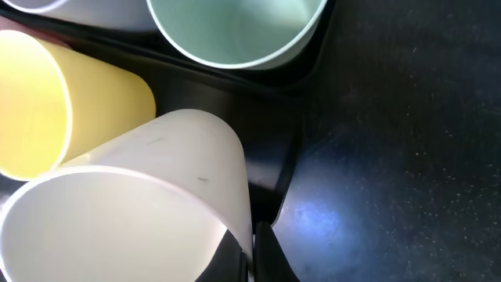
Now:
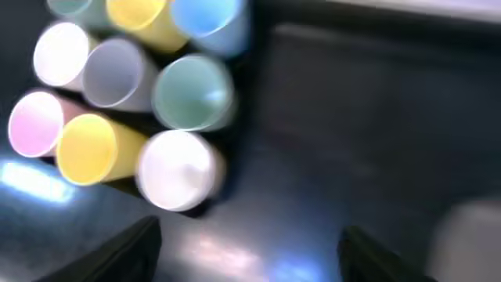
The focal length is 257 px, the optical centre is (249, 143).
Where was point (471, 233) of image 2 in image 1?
out of view
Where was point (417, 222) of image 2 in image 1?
out of view
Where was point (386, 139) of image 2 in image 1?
out of view
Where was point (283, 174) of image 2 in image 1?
[361, 158]
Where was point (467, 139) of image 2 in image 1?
out of view
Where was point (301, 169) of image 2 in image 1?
[393, 151]
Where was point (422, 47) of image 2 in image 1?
out of view
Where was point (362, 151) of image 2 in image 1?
out of view
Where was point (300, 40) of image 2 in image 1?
out of view
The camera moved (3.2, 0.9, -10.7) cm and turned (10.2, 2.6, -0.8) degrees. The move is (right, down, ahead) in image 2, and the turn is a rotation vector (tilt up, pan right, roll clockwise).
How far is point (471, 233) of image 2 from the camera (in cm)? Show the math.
Match in image 1: out of view, so can't triangulate
Depth ~ 24.5 cm
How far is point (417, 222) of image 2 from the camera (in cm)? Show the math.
Match in image 1: out of view, so can't triangulate
Depth ~ 25.6 cm
